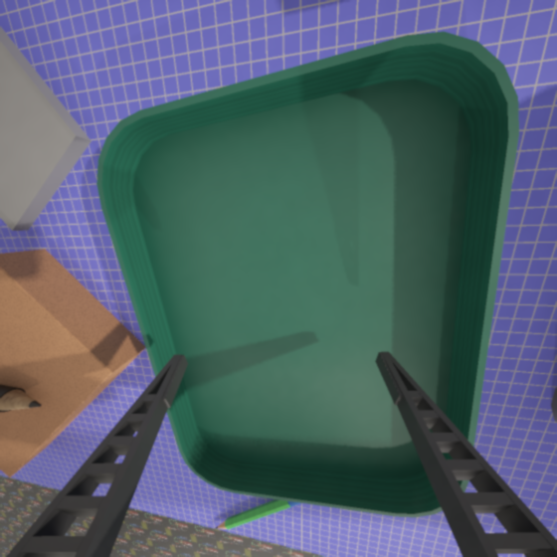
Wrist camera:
Which is the closer one to the gripper tips, the pencil seen at column 256, row 513 or the box seen at column 52, row 351?
the box
For the tray seen at column 319, row 262, what's the left/right correction for the gripper?
right 1.0 inches
Give me the side offset to the point at column 367, row 367, measured from the fingertips.
right 2.5 inches
